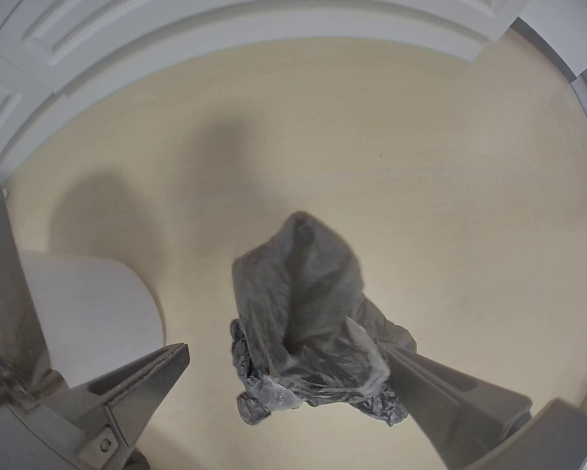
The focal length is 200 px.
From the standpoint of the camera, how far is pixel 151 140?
22.5 centimetres

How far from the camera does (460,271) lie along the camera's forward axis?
0.706 ft

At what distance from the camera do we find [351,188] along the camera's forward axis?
0.221m

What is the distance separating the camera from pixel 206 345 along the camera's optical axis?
0.653 ft

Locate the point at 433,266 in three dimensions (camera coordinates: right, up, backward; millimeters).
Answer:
(171, -36, -214)

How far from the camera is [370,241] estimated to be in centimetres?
21.5

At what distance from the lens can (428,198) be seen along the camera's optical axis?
22.3 centimetres

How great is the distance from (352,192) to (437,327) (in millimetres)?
201

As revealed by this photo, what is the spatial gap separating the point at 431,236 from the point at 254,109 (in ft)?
0.885

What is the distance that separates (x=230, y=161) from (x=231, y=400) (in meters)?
0.293

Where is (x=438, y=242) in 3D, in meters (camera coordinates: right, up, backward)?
(0.179, -0.007, -0.217)

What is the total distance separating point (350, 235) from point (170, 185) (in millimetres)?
223

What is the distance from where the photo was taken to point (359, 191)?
0.221m

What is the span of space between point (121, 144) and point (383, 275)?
15.89 inches

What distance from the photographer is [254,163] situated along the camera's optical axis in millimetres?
222

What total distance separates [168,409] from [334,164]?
395 millimetres

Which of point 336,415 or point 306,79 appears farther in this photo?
point 306,79

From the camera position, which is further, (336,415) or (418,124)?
(418,124)

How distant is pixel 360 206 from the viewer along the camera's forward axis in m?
0.219

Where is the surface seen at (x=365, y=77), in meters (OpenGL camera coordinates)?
(0.107, 0.227, -0.240)
